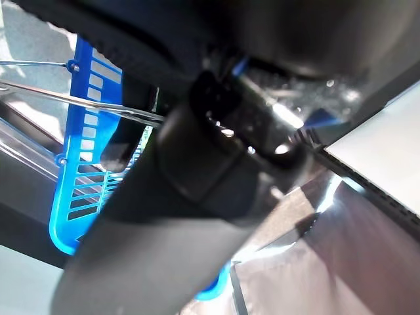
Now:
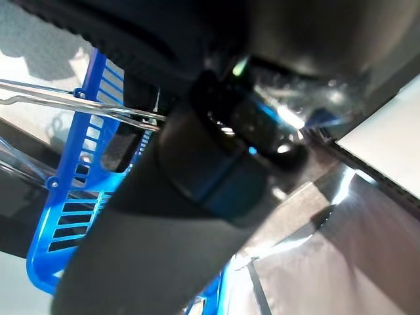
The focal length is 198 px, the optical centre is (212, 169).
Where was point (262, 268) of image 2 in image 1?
[244, 272]
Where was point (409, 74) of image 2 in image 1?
[397, 89]
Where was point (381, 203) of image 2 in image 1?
[364, 212]
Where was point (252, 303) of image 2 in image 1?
[231, 308]
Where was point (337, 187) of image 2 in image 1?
[323, 194]
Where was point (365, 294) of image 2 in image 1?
[344, 303]
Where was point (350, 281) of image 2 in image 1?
[330, 290]
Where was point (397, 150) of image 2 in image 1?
[382, 158]
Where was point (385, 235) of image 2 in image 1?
[366, 244]
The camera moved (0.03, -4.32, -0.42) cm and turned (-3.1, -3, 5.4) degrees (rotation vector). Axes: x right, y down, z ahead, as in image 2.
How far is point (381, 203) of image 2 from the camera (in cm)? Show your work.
Same point in image 1: (364, 212)
Lens distortion: small
With the camera's turn undone = (364, 212) rotated by (3.1, 3, -5.4) degrees = (383, 187)
Disparity in y = 187 - 203 = -16 px
Pixels from centre = 187 - 169 = 18 px
Depth = (focal length · move down - pixels from centre · move ahead) / disparity = (198 · (-4.32) - 18 · (-0.42)) / (-16) = (-855.36 - (-7.56)) / (-16) = -847.8 / (-16) = 53.0 cm
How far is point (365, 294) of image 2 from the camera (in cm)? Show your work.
Same point in image 1: (344, 303)
Lens distortion: small
With the camera's turn undone = (344, 303) rotated by (3.1, 3, -5.4) degrees = (367, 279)
Disparity in y = 279 - 294 = -15 px
Pixels from centre = 279 - 169 = 110 px
Depth = (focal length · move down - pixels from centre · move ahead) / disparity = (198 · (-4.32) - 110 · (-0.42)) / (-15) = (-855.36 - (-46.2)) / (-15) = -809.16 / (-15) = 53.9 cm
